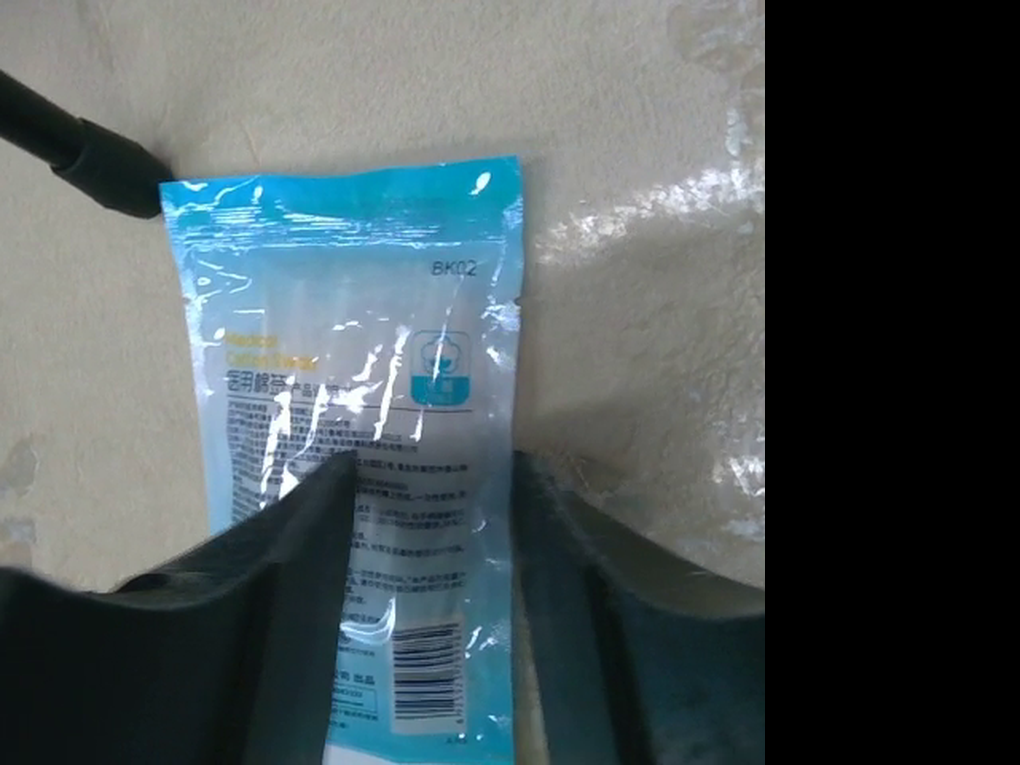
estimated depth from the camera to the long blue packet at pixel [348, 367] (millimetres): 150
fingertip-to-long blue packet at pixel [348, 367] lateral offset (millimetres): left: 20
